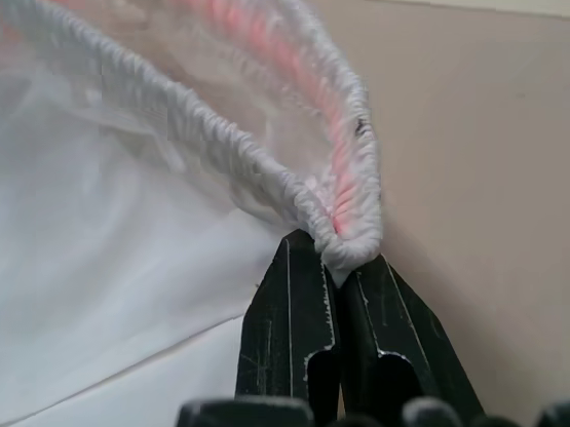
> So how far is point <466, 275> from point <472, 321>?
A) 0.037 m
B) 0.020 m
B) 0.020 m
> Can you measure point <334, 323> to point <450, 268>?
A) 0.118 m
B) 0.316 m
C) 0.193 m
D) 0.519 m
A) 0.118 m
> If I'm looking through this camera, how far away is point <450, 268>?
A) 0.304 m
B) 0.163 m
B) 0.163 m
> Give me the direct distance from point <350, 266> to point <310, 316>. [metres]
0.013 m
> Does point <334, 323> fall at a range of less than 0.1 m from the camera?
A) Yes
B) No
A) Yes
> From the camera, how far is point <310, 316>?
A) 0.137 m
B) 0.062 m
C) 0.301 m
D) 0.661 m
B) 0.062 m
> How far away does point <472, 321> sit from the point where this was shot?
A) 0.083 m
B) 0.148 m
B) 0.148 m
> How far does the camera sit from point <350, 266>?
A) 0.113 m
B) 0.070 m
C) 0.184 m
B) 0.070 m
